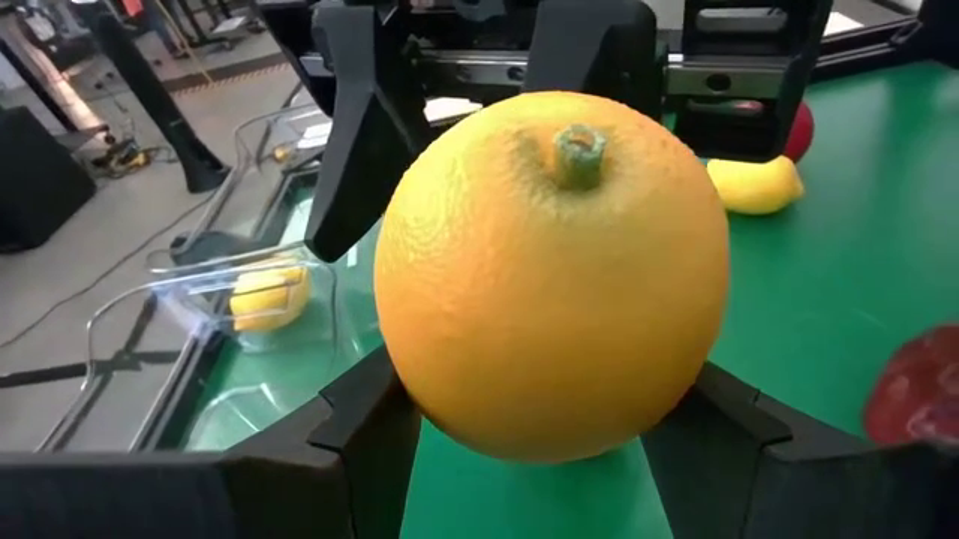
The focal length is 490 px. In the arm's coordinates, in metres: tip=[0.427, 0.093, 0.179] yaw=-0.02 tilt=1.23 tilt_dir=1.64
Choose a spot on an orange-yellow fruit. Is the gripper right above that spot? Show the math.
Orange-yellow fruit: pixel (555, 246)
Spot straight below the gripper: below the picture
Gap right in the picture ≈ 0.011 m
Gap up in the picture ≈ -0.023 m (measured parallel to the ground, though from here the point appears above the landing spot)
Picture right, in the arm's axes = (cos(yaw), sin(yaw)) = (cos(-0.02), sin(-0.02)) = (1.000, -0.020)
Picture up, in the arm's axes = (-sin(yaw), cos(yaw)) = (0.020, 1.000)
Move = gap right × picture right + gap up × picture up = 0.011 × (1.000, -0.020) + (-0.023) × (0.020, 1.000) = (0.011, -0.023) m
Target = tip + move = (0.427, 0.093) + (0.011, -0.023) = (0.438, 0.070) m
Distance to move = √(0.011² + (-0.023)²) = 0.025 m
Lined up (within 0.02 m)? 0.025 ≥ 0.02, so no
